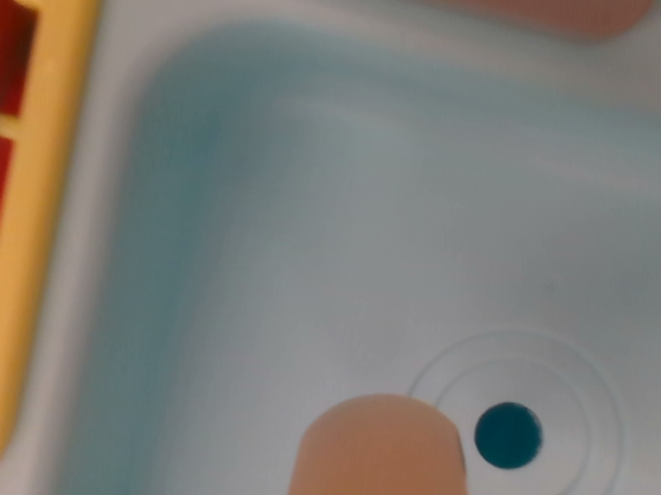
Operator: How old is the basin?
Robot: Can't tell from the photo.
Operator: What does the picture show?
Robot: A close view into an empty-looking pale basin with a dark round drain hole, beside a yellow frame.
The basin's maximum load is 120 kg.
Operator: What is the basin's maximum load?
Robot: 120 kg
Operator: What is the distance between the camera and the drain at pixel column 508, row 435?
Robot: Around 256 mm.
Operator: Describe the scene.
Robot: A pale, bluish-grey basin with rounded corners fills most of the view, with a dark round hole ringed by faint circles near the lower right. A yellow frame with something red behind it runs along the left edge. Rounded, skin-toned or pinkish shapes, probably the gripper's fingers, show at the top and bottom.
